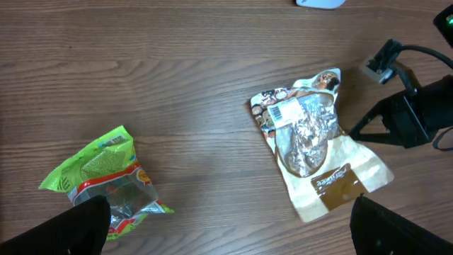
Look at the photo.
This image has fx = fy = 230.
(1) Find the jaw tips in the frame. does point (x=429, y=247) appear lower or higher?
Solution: lower
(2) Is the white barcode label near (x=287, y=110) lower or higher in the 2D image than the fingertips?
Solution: higher
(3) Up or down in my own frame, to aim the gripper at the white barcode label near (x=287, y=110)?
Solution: down
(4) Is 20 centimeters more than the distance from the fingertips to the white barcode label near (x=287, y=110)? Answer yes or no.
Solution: no
